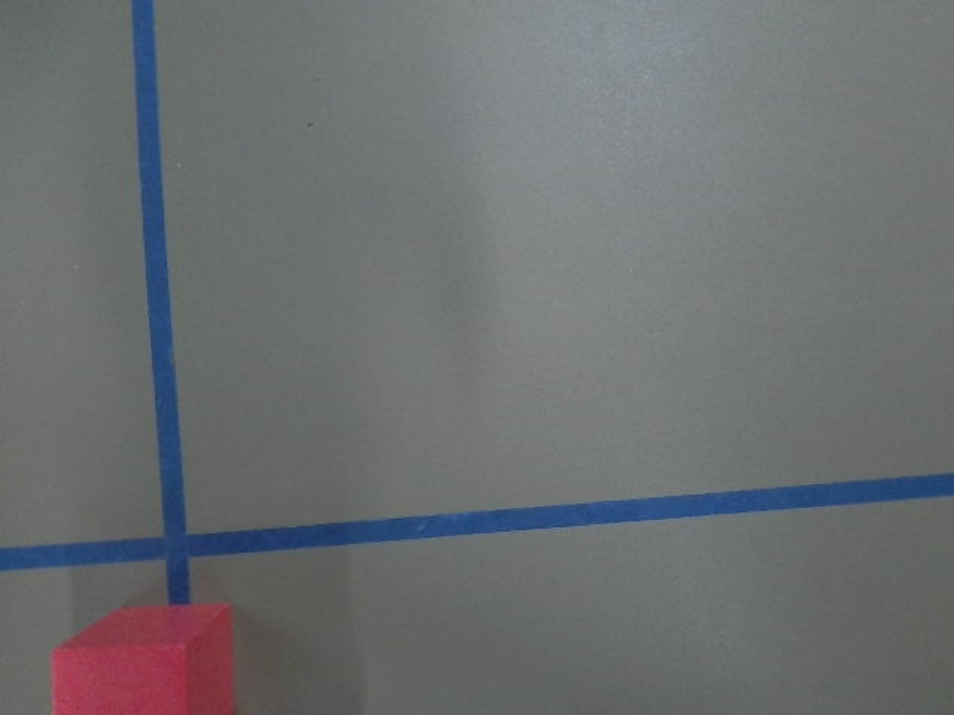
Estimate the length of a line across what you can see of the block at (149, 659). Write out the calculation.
Physical span ≈ 6.9 cm
Opposite edges: (52, 659), (231, 659)
Span in pixels = 231 - 52 = 179 px
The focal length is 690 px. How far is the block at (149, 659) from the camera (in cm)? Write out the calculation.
Distance from the camera = focal length × physical span / span in pixels = 690 × 6.9 / 179 = 26.6 cm
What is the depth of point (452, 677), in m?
0.30
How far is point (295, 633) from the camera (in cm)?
30.7
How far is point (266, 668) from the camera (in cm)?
30.6
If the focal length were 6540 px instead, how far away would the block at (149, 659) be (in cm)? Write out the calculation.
Distance from the camera = focal length × physical span / span in pixels = 6540 × 6.9 / 179 = 252.1 cm
